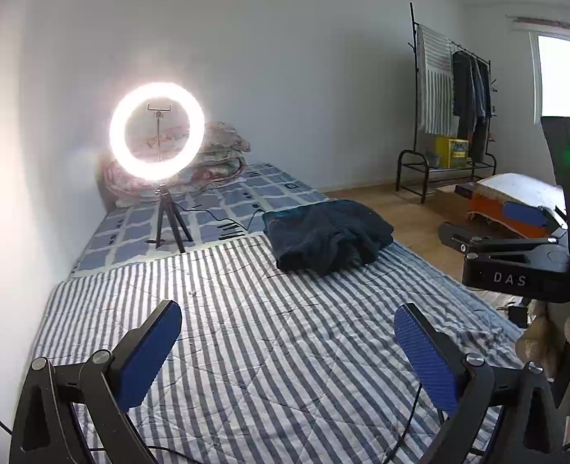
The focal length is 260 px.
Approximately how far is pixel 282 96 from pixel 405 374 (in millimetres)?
1825

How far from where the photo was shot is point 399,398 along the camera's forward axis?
0.300 metres

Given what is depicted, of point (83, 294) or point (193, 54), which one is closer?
point (83, 294)

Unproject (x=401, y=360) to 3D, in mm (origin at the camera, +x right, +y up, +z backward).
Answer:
(198, -217, -363)

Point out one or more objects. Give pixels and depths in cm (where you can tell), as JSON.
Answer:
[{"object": "checked sheet", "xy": [243, 201], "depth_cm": 111.4}, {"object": "dark navy garment", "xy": [328, 236], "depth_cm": 61.0}, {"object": "striped quilt", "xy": [268, 342], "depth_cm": 42.7}, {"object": "lit ring light", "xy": [157, 132]}]

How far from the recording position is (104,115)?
117.9 cm

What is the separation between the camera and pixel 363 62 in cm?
177.0

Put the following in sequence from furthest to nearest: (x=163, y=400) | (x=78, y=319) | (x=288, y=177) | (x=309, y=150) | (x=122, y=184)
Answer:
(x=309, y=150), (x=288, y=177), (x=122, y=184), (x=78, y=319), (x=163, y=400)

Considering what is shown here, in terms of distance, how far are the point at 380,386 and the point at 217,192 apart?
1121 millimetres

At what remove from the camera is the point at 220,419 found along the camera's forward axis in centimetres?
29.0

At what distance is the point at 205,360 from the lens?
1.275ft

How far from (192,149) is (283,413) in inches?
26.28

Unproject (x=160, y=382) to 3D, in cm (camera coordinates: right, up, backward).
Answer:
(-21.0, -25.2, -34.0)

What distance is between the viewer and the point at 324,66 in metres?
1.685

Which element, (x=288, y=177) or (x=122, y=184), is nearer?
(x=122, y=184)

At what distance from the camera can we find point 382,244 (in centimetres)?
67.3

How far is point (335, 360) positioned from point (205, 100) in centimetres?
168.3

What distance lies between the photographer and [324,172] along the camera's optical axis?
2.064m
